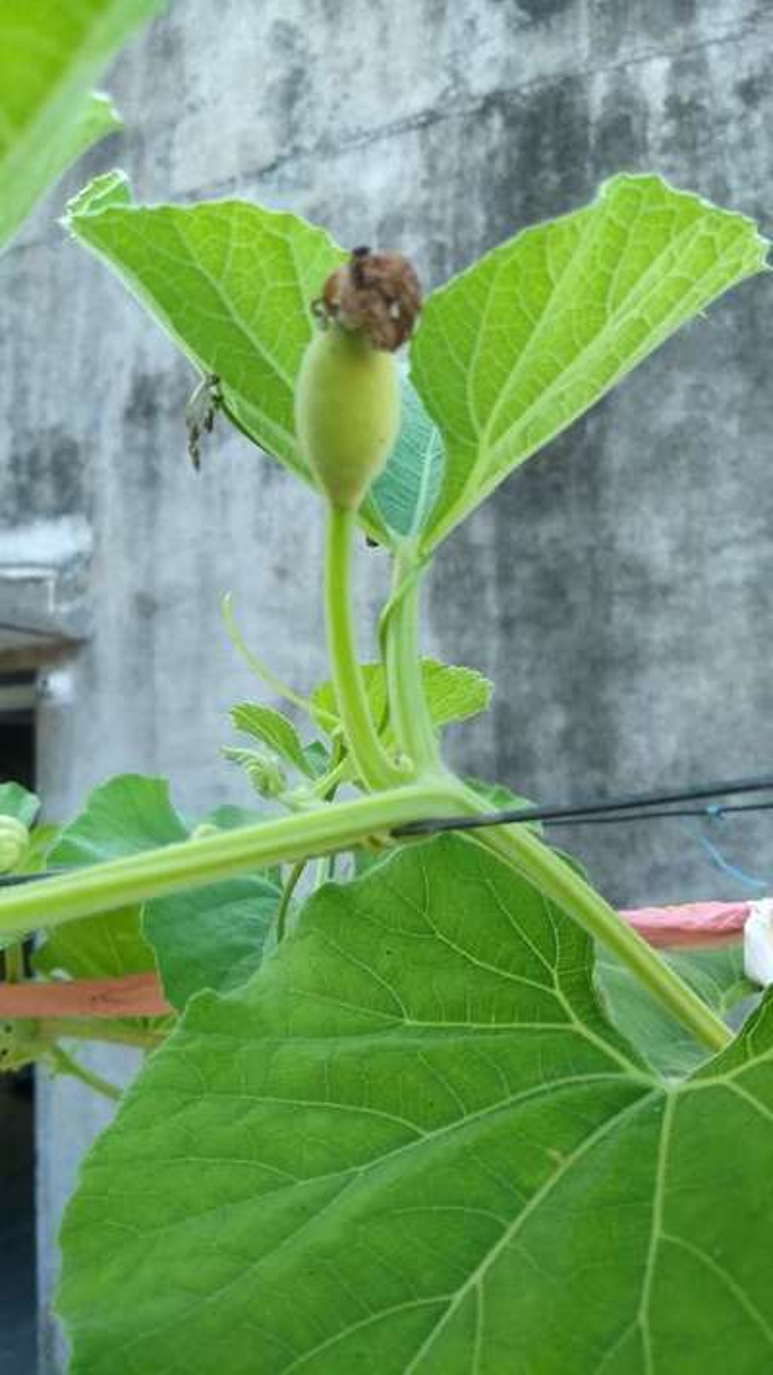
<question>Which is at a greater distance from the camera, the thick green stem near column 601, row 925 or point column 91, row 886?</question>
<answer>The thick green stem near column 601, row 925</answer>
<question>Which one's further back, point column 739, row 1149 or the withered brown flower?</question>
<answer>Point column 739, row 1149</answer>
<question>which one closer to camera, point column 24, row 39 or the large green leaf near column 252, row 323?</question>
<answer>Point column 24, row 39</answer>
